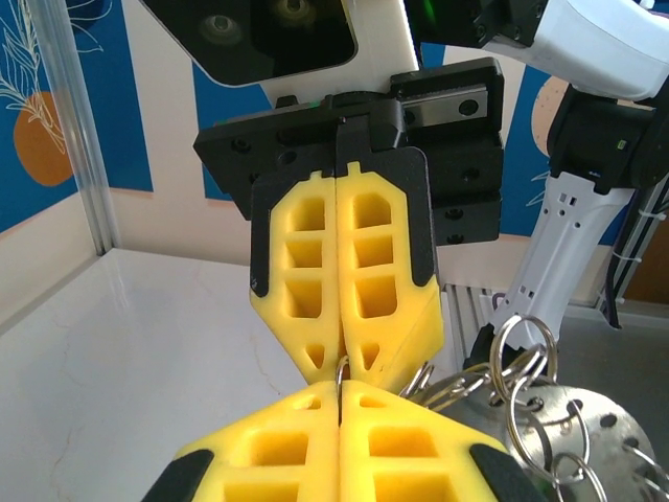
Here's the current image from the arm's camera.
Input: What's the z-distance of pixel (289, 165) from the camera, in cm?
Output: Approximately 12.6 centimeters.
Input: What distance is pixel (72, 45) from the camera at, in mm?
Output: Approximately 702 millimeters.
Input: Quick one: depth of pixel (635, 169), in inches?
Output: Approximately 13.5 inches.
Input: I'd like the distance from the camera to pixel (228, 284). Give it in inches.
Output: Approximately 30.7 inches.
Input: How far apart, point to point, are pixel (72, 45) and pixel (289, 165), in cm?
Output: Approximately 79.5 centimeters.
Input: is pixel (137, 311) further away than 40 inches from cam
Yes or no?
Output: No.
